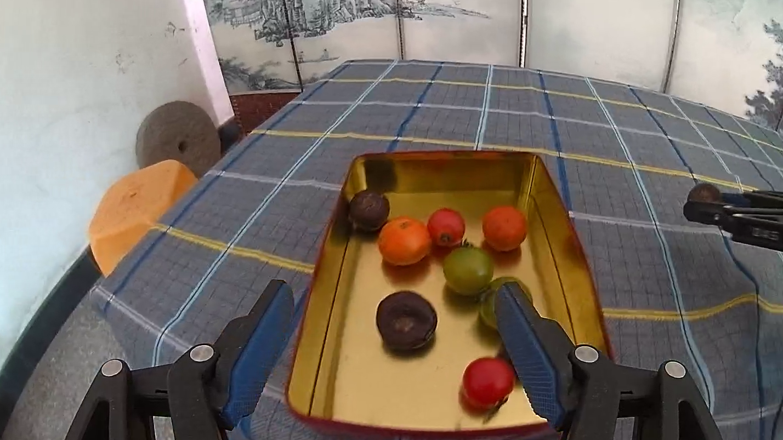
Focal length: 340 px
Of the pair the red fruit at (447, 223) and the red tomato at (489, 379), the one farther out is the red fruit.
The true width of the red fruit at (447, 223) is 3.1 centimetres.
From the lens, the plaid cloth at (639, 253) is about 24.6 centimetres away.
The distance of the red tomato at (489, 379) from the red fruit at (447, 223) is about 13.2 centimetres.
